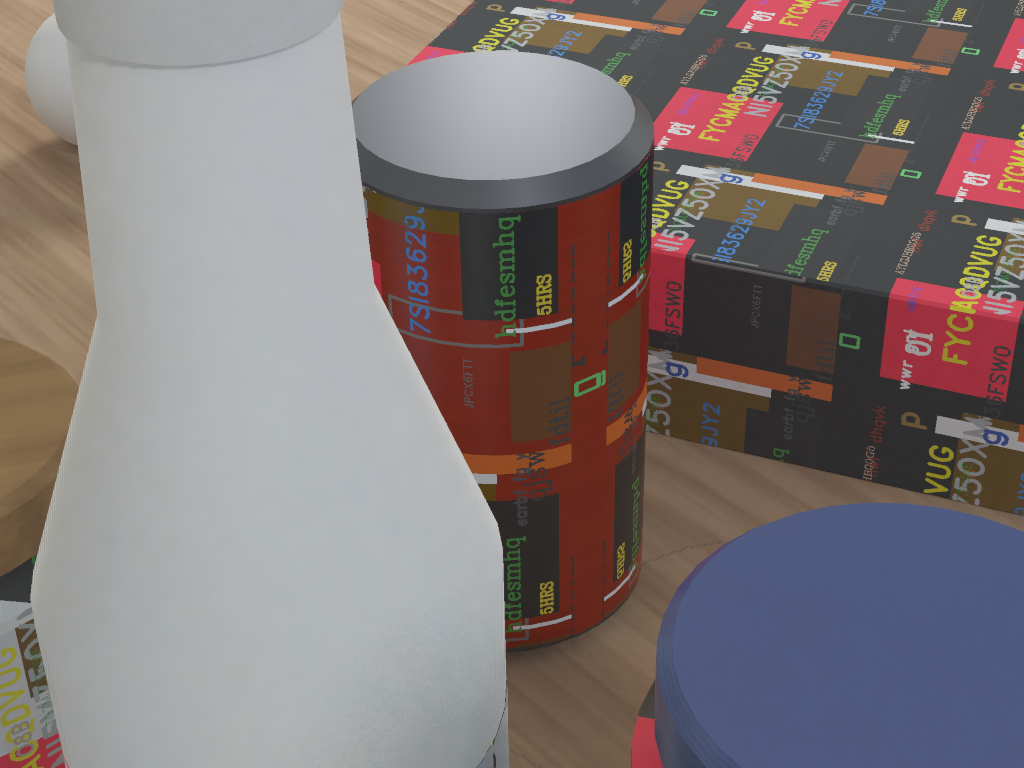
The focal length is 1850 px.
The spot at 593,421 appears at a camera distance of 38.7 centimetres.
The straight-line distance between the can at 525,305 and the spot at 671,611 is 13.2 centimetres.
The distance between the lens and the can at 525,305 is 36.4 centimetres.
